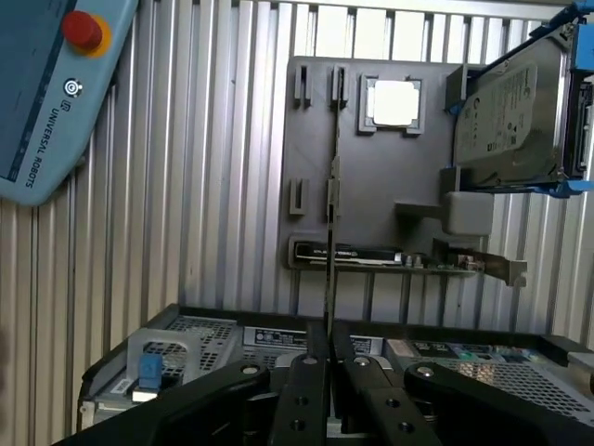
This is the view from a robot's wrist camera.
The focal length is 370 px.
**Question:** what is distance of pixel (528, 206) to the camera
(Unit: metres) Roughly is fine.
**Answer:** The camera is 0.38 m from pixel (528, 206).

**Question:** What's the z-distance of pixel (122, 196) from the camera? (Unit: metres) Roughly is fine.
**Answer:** Approximately 0.38 m.

**Question:** pixel (17, 400) or pixel (19, 89) nearer to camera
**Answer:** Pixel (19, 89), it seems.

**Question:** Along the viewing direction, how far away is pixel (420, 328)? (Unit: metres) Roughly is fine.
**Answer:** Approximately 0.37 m.

